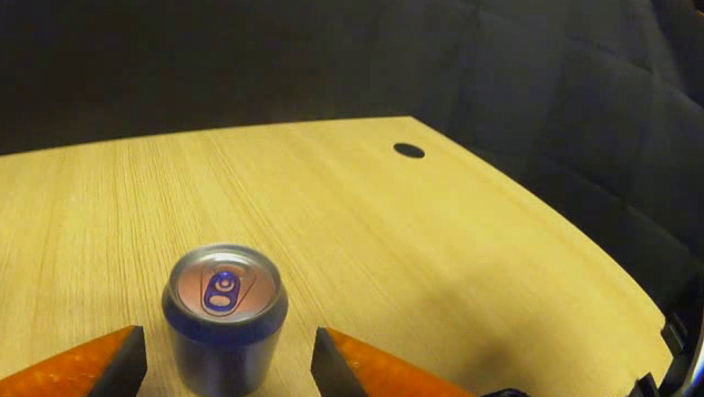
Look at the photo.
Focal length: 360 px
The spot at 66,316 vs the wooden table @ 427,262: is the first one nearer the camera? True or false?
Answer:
True
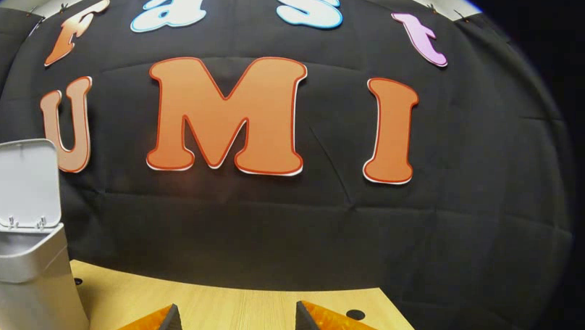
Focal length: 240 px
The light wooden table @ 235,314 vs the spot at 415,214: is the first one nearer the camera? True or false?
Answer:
True
